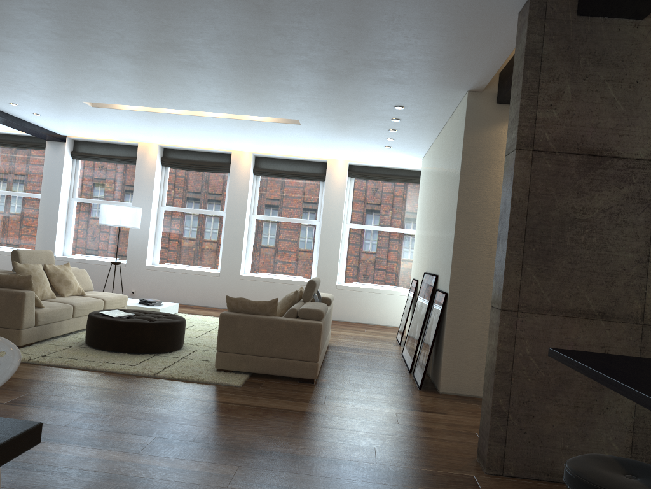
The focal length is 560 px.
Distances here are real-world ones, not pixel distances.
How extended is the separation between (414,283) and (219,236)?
4276 mm

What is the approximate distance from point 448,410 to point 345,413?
1.01 metres

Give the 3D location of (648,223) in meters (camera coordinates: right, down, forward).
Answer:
(1.99, -0.13, 3.47)

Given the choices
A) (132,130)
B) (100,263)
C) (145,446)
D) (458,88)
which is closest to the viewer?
(145,446)

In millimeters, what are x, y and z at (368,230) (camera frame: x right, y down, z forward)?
(832, -265, 10934)

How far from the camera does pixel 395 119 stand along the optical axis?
6990 millimetres

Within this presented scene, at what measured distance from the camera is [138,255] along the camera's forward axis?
10.9 meters

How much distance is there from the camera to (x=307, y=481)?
10.3 feet

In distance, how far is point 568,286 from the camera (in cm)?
349

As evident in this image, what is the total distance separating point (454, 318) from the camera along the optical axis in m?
5.55

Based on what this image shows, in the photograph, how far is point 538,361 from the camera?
11.5 ft

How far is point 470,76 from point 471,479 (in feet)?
11.4

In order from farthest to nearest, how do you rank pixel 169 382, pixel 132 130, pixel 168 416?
pixel 132 130, pixel 169 382, pixel 168 416

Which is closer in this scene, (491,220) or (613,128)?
(613,128)

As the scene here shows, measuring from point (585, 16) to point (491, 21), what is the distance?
25.7 inches

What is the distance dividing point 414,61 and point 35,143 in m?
9.12

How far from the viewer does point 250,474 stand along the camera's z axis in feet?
10.3

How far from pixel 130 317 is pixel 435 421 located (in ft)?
11.4

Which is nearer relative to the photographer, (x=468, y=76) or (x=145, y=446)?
(x=145, y=446)

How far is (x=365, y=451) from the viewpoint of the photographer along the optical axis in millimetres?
3702

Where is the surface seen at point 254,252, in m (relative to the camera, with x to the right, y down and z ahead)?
(-1.39, 0.16, 11.06)

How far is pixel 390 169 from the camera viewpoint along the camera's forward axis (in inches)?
429

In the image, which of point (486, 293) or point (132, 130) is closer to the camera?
point (486, 293)
